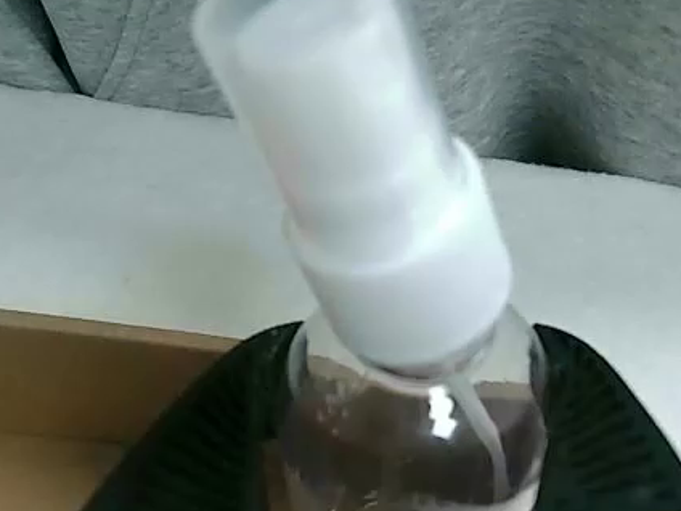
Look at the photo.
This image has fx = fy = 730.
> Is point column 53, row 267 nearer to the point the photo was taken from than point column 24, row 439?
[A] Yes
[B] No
B
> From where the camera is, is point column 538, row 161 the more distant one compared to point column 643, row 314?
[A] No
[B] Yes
B
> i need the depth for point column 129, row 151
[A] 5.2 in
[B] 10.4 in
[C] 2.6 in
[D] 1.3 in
B
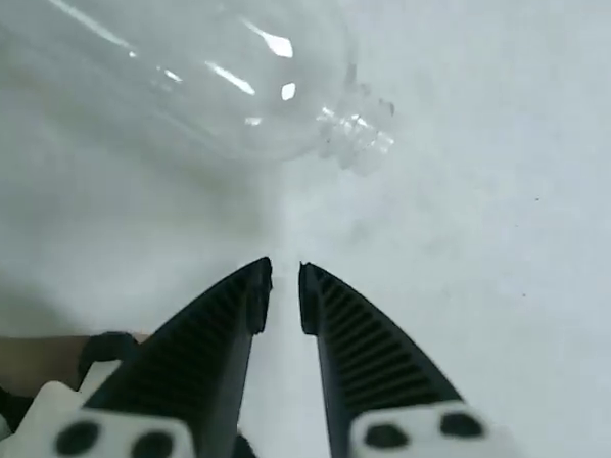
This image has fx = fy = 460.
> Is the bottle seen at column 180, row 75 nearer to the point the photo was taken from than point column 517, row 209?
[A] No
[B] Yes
B
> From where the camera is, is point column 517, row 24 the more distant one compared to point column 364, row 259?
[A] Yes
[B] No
B
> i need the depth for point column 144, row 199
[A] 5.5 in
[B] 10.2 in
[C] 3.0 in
A
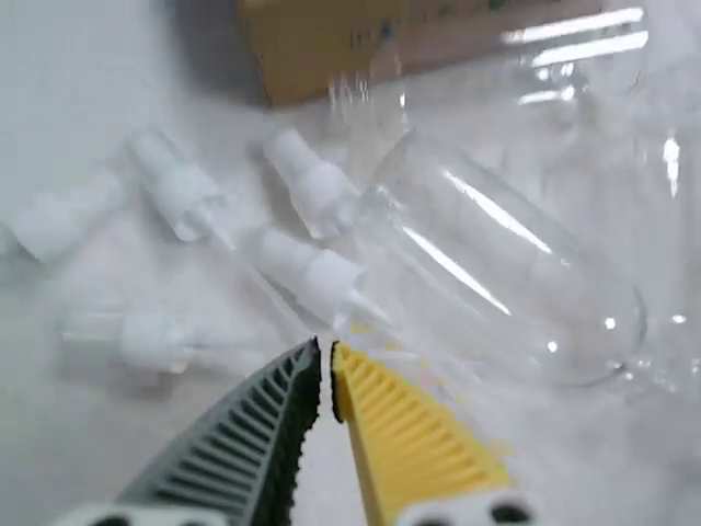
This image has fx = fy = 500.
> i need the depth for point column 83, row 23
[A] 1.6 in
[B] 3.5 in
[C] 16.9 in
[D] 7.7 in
D
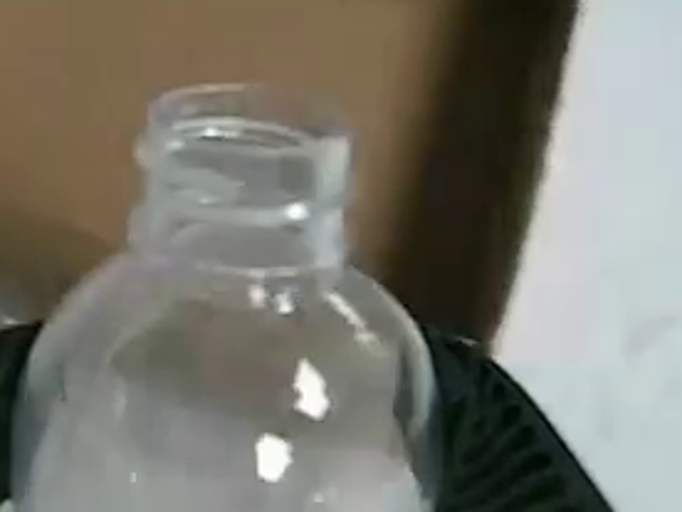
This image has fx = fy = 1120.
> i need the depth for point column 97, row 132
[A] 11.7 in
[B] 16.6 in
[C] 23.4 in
A
